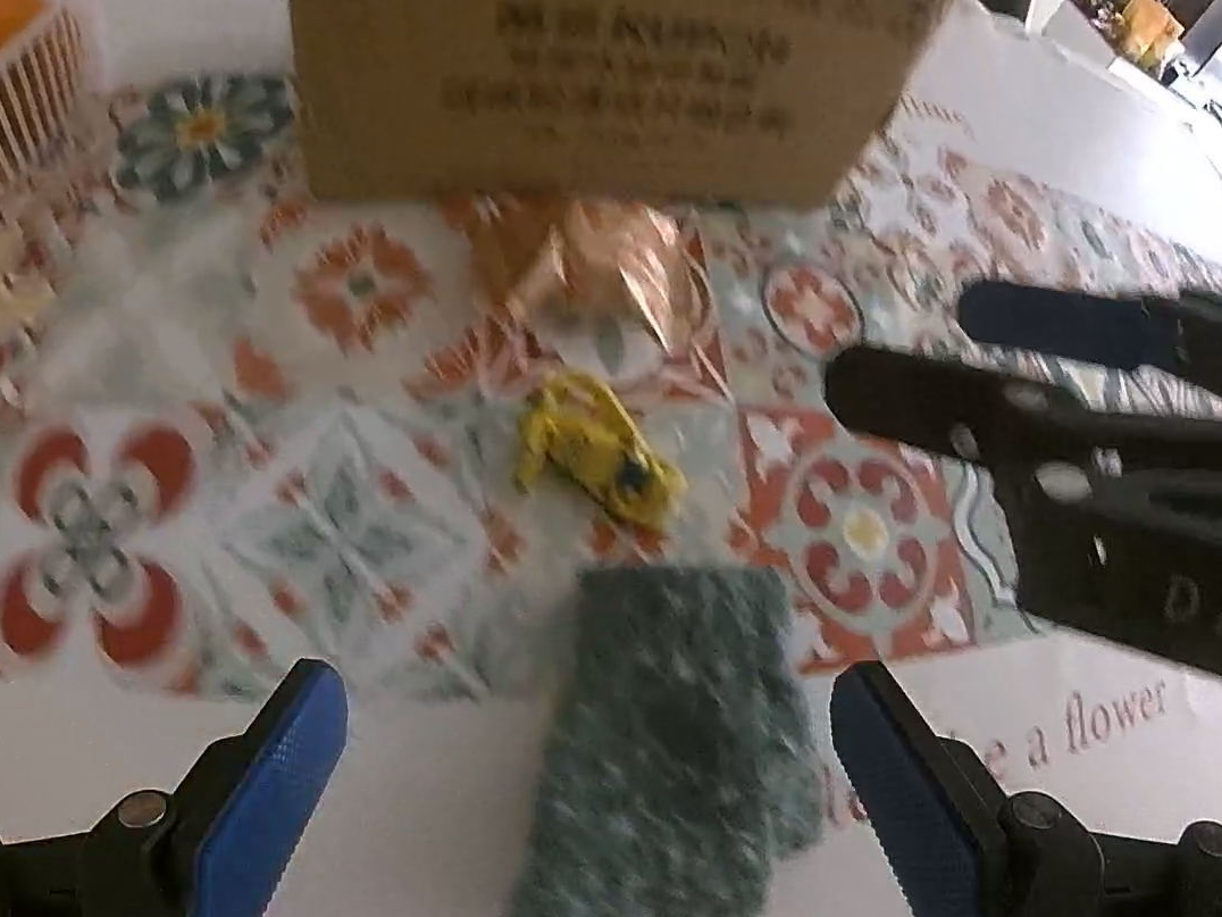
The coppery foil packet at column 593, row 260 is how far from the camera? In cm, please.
22.9 centimetres.

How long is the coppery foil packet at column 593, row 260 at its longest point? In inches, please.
3.5 inches.

